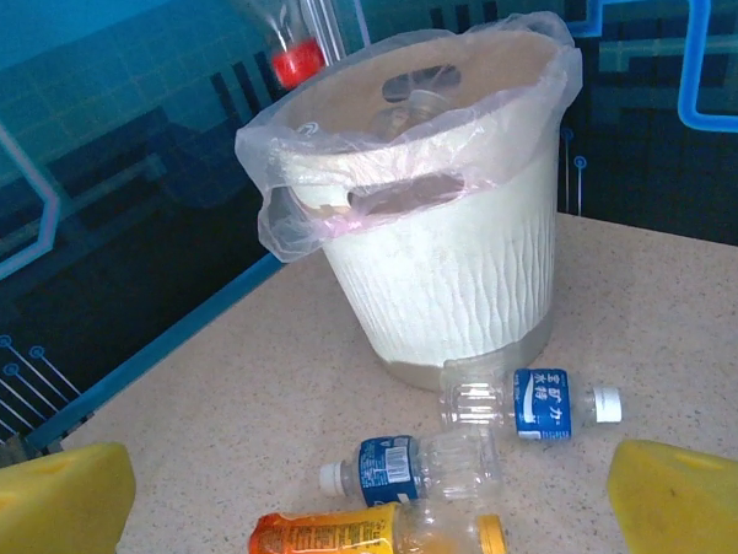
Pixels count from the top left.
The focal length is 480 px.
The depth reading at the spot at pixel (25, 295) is 62.3 centimetres.
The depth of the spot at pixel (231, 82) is 74.6 centimetres.
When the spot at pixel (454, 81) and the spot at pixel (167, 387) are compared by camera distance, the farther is the spot at pixel (167, 387).
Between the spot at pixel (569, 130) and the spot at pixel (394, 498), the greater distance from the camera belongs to the spot at pixel (569, 130).
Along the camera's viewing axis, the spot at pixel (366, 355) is 60.3 centimetres out.
